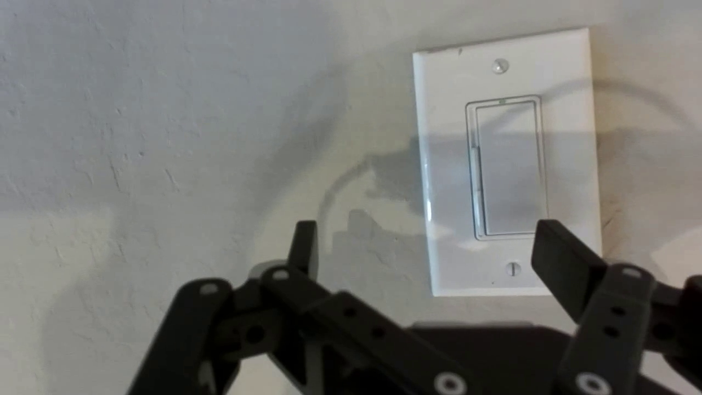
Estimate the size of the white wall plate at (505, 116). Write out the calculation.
Physical size ≈ 12.1 cm
Edge pixels: (500, 41), (518, 294)
Size in pixels = √((518 - 500)² + (294 - 41)²) = 254 px
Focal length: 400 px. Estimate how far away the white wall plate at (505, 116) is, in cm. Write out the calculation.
Distance from the camera = focal length × physical size / size in pixels = 400 × 12.1 / 254 = 19.1 cm
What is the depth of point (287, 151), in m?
0.222
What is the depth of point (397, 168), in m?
0.210
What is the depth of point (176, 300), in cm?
10.2
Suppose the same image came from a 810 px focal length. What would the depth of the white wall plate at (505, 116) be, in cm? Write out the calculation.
Distance from the camera = focal length × physical size / size in pixels = 810 × 12.1 / 254 = 38.6 cm
